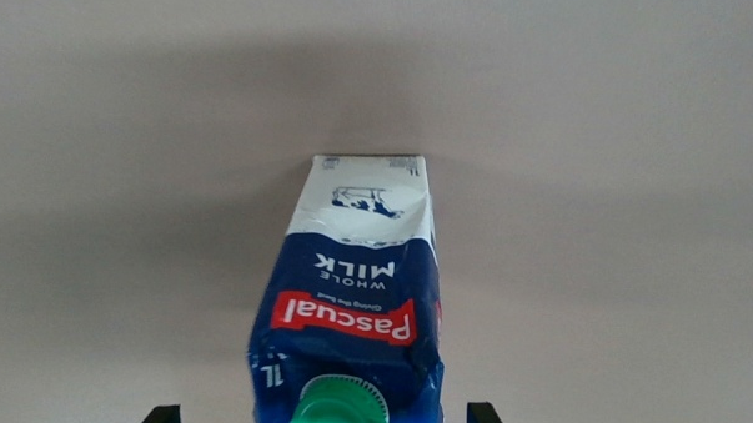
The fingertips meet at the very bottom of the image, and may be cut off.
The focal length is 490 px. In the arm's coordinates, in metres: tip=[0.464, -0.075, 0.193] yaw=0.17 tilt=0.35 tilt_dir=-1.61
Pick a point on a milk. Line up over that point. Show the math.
Milk: pixel (354, 346)
Spot straight below the gripper: (324, 411)
Error right in the image ~ 0.010 m
Error up in the image ~ 0.016 m
Image right, in the arm's axes = (cos(yaw), sin(yaw)) = (cos(0.17), sin(0.17)) = (0.986, 0.169)
Image up, in the arm's axes = (-sin(yaw), cos(yaw)) = (-0.169, 0.986)
Move = error right * image right + error up * image up = 0.010 * (0.986, 0.169) + 0.016 * (-0.169, 0.986) = (0.007, 0.017) m
Target = tip + move = (0.464, -0.075) + (0.007, 0.017) = (0.471, -0.058) m
Distance to move = sqrt(0.007**2 + 0.017**2) = 0.018 m
Lined up already (within 0.02 m)? 0.018 < 0.02, so yes
